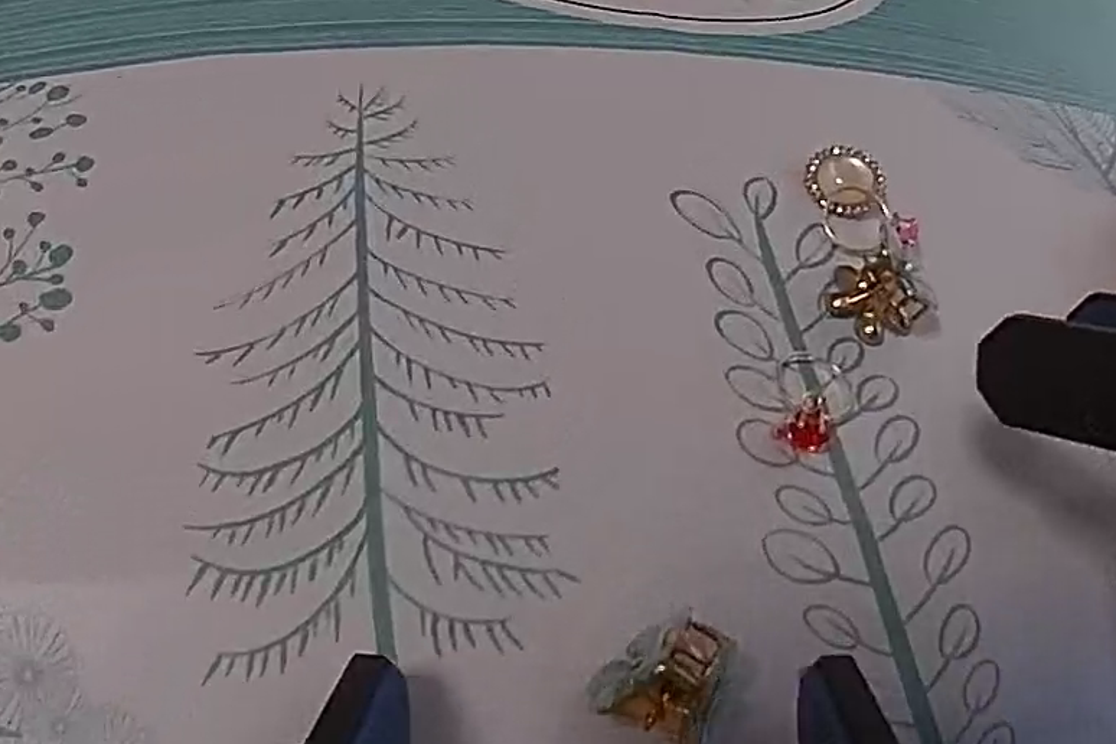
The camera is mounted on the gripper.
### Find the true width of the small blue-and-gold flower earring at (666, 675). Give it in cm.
Maybe 1.6 cm.

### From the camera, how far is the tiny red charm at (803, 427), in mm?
It's about 162 mm away.

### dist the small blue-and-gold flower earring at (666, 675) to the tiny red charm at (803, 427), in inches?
Approximately 2.2 in.

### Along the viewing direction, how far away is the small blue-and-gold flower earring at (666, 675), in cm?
Roughly 13.1 cm from the viewpoint.

